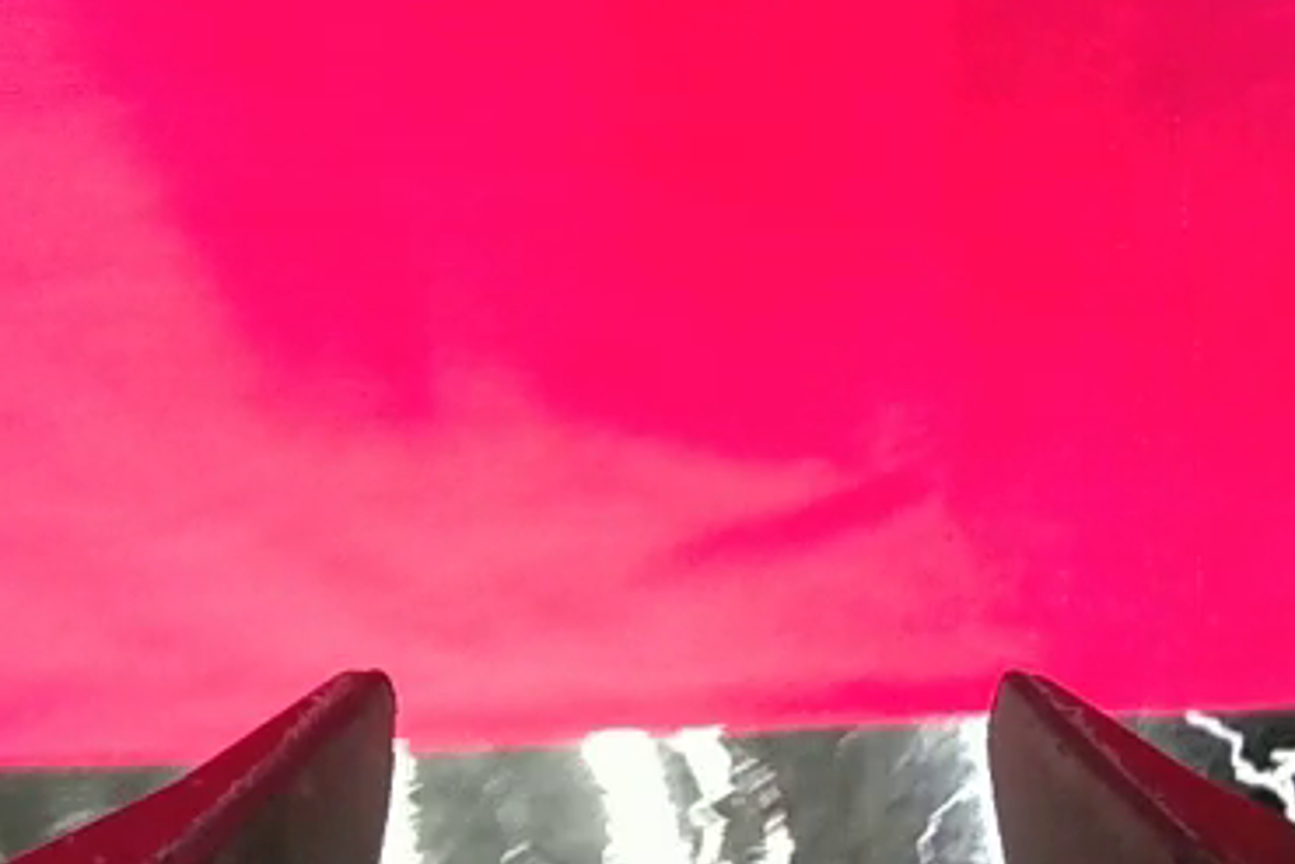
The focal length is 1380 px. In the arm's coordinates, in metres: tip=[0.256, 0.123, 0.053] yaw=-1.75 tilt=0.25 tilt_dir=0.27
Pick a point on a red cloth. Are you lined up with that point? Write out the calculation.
Red cloth: pixel (575, 201)
Where the gripper would land: (725, 478)
Gap right in the picture ~ -0.018 m
Gap up in the picture ~ 0.041 m
Picture right, in the arm's axes = (cos(yaw), sin(yaw)) = (cos(-1.75), sin(-1.75)) = (-0.178, -0.984)
Picture up, in the arm's axes = (-sin(yaw), cos(yaw)) = (0.984, -0.178)
Move = gap right * picture right + gap up * picture up = -0.018 * (-0.178, -0.984) + 0.041 * (0.984, -0.178) = (0.044, 0.010) m
New position = tip + move = (0.256, 0.123) + (0.044, 0.010) = (0.300, 0.133) m
Distance to move = sqrt(0.044**2 + 0.010**2) = 0.045 m
Lined up (within 0.02 m)? 0.045 >= 0.02, so no
